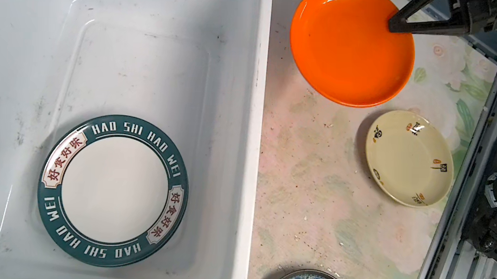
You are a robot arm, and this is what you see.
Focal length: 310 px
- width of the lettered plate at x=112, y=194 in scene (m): 0.180
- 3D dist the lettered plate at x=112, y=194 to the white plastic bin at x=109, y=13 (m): 0.268
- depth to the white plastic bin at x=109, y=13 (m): 0.487
